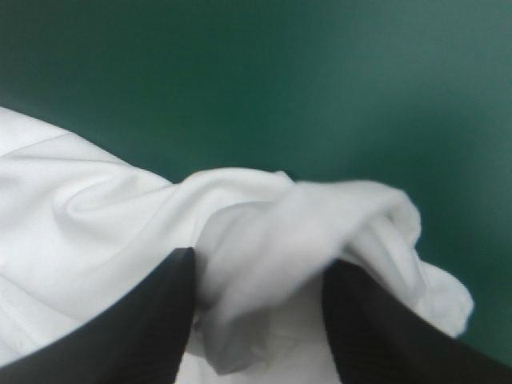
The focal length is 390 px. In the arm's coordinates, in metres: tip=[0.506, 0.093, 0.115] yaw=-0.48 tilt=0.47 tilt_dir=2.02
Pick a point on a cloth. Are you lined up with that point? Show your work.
Cloth: at (90, 220)
Where the gripper would land: (259, 277)
Offset right in the image: about -0.081 m
Offset up in the image: about 0.008 m
Image right, in the arm's axes = (cos(yaw), sin(yaw)) = (cos(-0.48), sin(-0.48)) = (0.887, -0.462)
Image up, in the arm's axes = (-sin(yaw), cos(yaw)) = (0.462, 0.887)
Move = offset right * image right + offset up * image up = -0.081 * (0.887, -0.462) + 0.008 * (0.462, 0.887) = (-0.068, 0.045) m
Target = tip + move = (0.506, 0.093) + (-0.068, 0.045) = (0.438, 0.138) m
Length of the move = sqrt((-0.068)^2 + 0.045^2) = 0.082 m
Lined up (within 0.02 m)? 0.082 >= 0.02, so no
